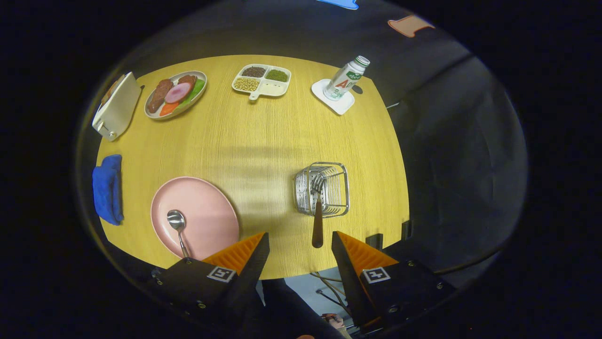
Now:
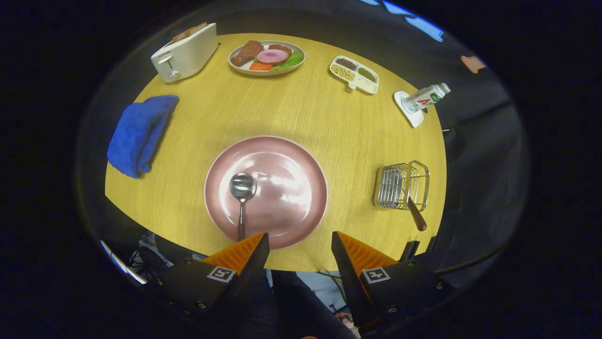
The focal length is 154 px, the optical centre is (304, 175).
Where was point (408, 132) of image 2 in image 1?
[334, 122]
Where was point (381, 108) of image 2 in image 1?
[295, 107]
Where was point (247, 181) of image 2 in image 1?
[176, 215]
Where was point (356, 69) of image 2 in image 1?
[264, 74]
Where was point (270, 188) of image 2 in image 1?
[194, 217]
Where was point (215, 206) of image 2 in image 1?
[164, 237]
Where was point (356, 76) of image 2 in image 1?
[262, 83]
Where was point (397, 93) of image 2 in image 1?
[316, 83]
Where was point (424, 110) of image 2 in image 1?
[356, 91]
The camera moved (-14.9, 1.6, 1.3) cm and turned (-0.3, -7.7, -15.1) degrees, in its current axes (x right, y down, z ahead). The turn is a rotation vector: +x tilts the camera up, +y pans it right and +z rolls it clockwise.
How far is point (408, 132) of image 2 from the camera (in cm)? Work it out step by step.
In image 1: (334, 122)
Lens distortion: too large to triangulate
Depth by eye ≈ 40.2 cm
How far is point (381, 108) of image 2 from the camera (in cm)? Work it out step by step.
In image 1: (295, 107)
Lens distortion: too large to triangulate
Depth by eye ≈ 37.9 cm
